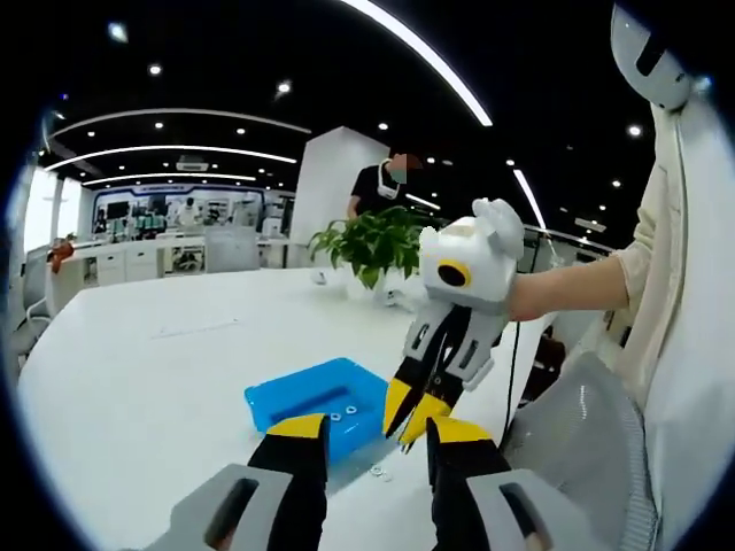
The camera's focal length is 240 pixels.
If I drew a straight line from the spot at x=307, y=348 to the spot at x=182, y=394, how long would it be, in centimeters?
26.6 centimeters

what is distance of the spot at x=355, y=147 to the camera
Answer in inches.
114.6 inches

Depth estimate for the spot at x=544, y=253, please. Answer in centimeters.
447.3 centimeters

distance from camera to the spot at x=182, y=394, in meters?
0.245 meters

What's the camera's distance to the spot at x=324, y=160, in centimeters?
294.0 centimeters

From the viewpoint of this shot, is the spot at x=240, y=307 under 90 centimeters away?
yes

